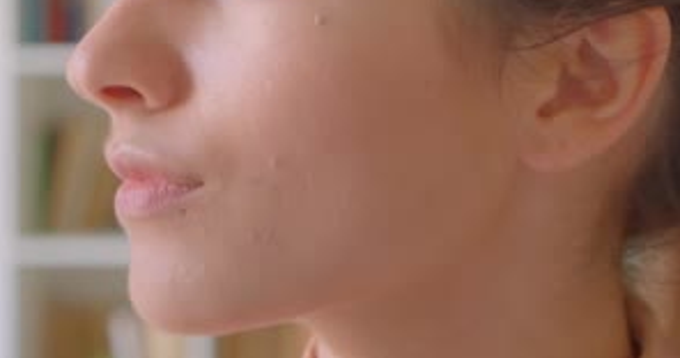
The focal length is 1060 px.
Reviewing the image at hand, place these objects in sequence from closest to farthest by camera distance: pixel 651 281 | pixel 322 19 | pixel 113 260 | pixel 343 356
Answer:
pixel 322 19 < pixel 343 356 < pixel 651 281 < pixel 113 260

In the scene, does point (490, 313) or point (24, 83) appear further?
point (24, 83)

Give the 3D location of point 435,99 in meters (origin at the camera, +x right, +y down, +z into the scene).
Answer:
(0.06, -0.05, 0.65)

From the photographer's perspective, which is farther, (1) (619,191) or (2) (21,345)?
(2) (21,345)

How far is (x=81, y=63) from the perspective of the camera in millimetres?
643

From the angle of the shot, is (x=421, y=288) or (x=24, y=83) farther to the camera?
(x=24, y=83)

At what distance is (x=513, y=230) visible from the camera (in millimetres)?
729

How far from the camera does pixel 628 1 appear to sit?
2.24 ft

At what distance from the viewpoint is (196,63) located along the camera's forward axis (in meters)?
0.65

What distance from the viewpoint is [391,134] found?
0.64m

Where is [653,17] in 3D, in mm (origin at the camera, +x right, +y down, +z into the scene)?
(210, -108, 690)

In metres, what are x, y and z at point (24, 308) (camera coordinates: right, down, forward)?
(-0.62, 0.26, 2.23)

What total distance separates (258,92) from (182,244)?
10 centimetres

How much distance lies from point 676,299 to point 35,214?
5.06 ft

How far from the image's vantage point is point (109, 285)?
2.44 metres

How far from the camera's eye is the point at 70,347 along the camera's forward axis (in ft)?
7.86

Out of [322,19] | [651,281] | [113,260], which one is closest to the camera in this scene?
[322,19]

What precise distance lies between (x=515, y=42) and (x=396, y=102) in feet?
0.33

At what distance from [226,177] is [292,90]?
0.07m

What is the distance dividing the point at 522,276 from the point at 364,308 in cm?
12

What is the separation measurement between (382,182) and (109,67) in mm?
173

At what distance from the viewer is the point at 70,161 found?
2.26 metres

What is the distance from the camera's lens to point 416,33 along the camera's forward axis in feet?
2.12
